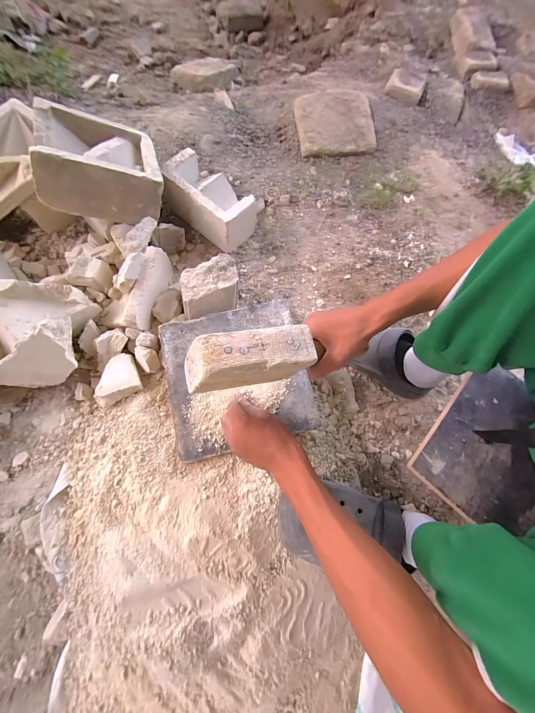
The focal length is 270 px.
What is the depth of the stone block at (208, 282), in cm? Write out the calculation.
Endpoints: (219, 254), (219, 313)
Physical size ~ 11.9 cm
Size in pixels = 313 - 254 = 59 px
Depth = focal length * physical size / size in pixels = 270 * 11.9 / 59 = 54.5 cm
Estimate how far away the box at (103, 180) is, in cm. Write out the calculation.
Endpoints: (29, 149), (162, 192)
Physical size ~ 28.0 cm
Size in pixels = sqrt((162 - 29)**2 + (192 - 149)**2) = 140 px
Depth = focal length * physical size / size in pixels = 270 * 28.0 / 140 = 54.0 cm
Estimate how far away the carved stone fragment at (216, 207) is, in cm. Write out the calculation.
Endpoints: (163, 164), (252, 234)
Physical size ~ 25.6 cm
Size in pixels = sqrt((252 - 163)**2 + (234 - 164)**2) = 113 px
Depth = focal length * physical size / size in pixels = 270 * 25.6 / 113 = 61.2 cm
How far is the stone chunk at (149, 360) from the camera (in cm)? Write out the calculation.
Endpoints: (136, 346), (153, 373)
Physical size ~ 6.0 cm
Size in pixels = sqrt((153 - 136)**2 + (373 - 346)**2) = 32 px
Depth = focal length * physical size / size in pixels = 270 * 6.0 / 32 = 50.6 cm
